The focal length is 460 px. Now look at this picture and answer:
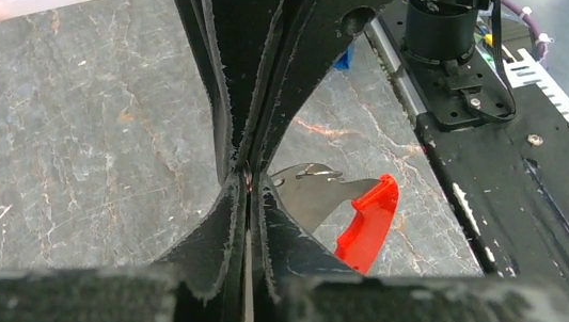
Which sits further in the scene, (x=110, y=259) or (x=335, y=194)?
(x=110, y=259)

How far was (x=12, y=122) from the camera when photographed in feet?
1.567

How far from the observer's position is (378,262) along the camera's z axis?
33.8 centimetres

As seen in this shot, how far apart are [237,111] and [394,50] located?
385 mm

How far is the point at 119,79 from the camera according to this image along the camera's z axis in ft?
1.647

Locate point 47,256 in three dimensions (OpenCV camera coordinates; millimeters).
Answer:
(-193, 78, 370)

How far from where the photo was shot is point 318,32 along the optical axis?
0.104 metres

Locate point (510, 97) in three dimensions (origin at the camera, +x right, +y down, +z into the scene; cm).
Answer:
(19.6, -5.6, 40.9)

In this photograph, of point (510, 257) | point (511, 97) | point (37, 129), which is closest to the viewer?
point (510, 257)

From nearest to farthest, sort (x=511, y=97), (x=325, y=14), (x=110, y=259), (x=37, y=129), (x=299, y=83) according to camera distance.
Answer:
(x=325, y=14) < (x=299, y=83) < (x=110, y=259) < (x=511, y=97) < (x=37, y=129)

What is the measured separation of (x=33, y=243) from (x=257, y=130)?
329 millimetres

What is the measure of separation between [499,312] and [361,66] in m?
0.453

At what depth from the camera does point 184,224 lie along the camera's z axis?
1.230 feet

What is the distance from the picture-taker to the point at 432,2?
1.316 feet

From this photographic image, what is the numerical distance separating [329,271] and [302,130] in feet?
1.151

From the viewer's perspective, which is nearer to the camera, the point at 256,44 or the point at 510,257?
the point at 256,44

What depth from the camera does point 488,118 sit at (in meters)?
0.397

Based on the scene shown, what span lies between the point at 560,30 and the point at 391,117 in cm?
20.5

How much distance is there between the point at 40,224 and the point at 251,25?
368 millimetres

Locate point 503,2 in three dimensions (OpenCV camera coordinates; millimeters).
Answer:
(233, -170, 494)

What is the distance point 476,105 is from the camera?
1.319ft

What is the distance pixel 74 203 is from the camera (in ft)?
1.315

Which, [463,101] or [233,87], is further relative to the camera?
[463,101]
